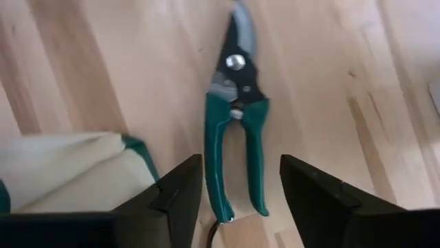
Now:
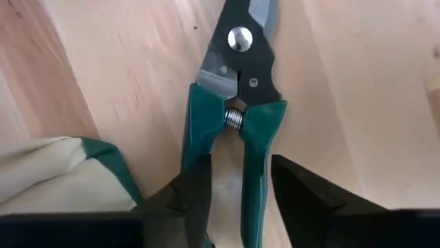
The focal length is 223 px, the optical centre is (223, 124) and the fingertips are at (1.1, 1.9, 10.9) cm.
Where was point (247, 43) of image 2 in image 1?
[240, 64]
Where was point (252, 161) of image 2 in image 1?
[251, 141]
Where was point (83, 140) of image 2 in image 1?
[122, 135]
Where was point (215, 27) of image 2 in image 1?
[219, 55]
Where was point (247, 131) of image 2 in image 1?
[246, 120]
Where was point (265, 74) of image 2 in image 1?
[253, 83]
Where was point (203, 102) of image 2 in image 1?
[215, 104]
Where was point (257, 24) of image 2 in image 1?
[245, 52]
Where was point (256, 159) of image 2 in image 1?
[253, 139]
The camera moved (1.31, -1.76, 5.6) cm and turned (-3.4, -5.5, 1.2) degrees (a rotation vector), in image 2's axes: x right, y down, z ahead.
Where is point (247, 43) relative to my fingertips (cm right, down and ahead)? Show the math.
Same point in image 1: (240, 64)
Lens distortion: small, but the parallax is too slight for a reliable depth
Depth by eye ≈ 11.1 cm
Right of the camera = (x - centre x) · depth / focal length = (247 - 223) · 11.1 / 223 = 1.2 cm
Down from the camera = (y - centre y) · depth / focal length = (43 - 124) · 11.1 / 223 = -4.0 cm
From the fingertips = (right, down, depth) - fingertips = (1.2, -4.0, 11.1) - (1.1, 1.9, 10.9) = (0.1, -5.9, 0.2) cm
Would the fingertips close on that exact spot? no
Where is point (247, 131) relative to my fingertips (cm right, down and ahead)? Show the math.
Same point in image 1: (246, 120)
Lens distortion: small
Corrected for the turn = (246, 120) rotated by (3.4, 5.5, -1.2) degrees = (268, 106)
Shift in y = 106 - 131 = -25 px
Pixels from centre = 106 - 124 = -18 px
Depth = (focal length · move down - pixels from centre · move ahead) / shift = (223 · (-1.76) - (-18) · 5.6) / (-25) = (-392.48 - (-100.8)) / (-25) = -291.68 / (-25) = 11.7 cm
Right of the camera = (x - centre x) · depth / focal length = (247 - 223) · 11.7 / 223 = 1.3 cm
Down from the camera = (y - centre y) · depth / focal length = (131 - 124) · 11.7 / 223 = 0.4 cm
From the fingertips = (right, down, depth) - fingertips = (1.3, 0.4, 11.7) - (1.1, 1.9, 10.9) = (0.2, -1.5, 0.8) cm
Would the fingertips close on that exact spot? maybe
